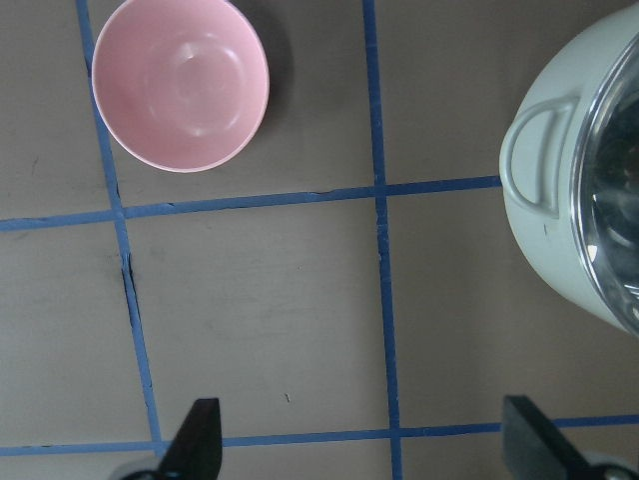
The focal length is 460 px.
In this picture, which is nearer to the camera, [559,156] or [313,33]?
[559,156]

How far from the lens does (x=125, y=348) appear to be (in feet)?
1.481

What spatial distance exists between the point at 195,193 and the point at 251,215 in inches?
2.13

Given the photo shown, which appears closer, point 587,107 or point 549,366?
point 587,107

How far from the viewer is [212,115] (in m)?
0.396

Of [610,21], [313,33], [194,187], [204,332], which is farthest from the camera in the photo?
[204,332]

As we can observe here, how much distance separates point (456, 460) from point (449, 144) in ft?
1.007

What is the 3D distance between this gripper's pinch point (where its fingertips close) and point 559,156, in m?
0.208

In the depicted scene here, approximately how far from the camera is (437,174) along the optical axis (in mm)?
403

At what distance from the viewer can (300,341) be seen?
0.441 meters

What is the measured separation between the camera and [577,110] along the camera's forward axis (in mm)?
271

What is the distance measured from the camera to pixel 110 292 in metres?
0.440

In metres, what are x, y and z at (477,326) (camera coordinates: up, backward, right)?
(-0.081, -0.429, 0.143)

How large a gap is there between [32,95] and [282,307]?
29.2 centimetres

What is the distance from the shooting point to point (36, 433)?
0.476 m

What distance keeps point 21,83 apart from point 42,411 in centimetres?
32.1

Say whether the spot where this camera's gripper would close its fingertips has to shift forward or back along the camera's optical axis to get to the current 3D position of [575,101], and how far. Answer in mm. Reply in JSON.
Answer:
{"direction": "forward", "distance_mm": 115}

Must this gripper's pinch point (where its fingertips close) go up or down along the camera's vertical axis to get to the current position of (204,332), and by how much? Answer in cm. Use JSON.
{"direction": "down", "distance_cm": 3.1}

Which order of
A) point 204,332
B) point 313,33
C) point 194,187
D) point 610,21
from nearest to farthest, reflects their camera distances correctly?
point 610,21, point 313,33, point 194,187, point 204,332

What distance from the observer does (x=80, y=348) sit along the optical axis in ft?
1.489

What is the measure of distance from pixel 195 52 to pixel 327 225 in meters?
0.184

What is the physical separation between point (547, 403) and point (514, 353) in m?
0.061

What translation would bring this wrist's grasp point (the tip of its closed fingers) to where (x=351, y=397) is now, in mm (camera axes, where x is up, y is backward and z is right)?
(-95, -289, 15)

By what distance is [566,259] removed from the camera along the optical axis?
0.975ft

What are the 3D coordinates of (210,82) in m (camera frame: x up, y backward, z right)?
(0.132, -0.390, -0.096)

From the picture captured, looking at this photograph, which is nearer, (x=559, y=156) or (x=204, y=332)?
(x=559, y=156)

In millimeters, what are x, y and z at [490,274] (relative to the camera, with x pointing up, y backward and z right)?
(-32, -418, 151)
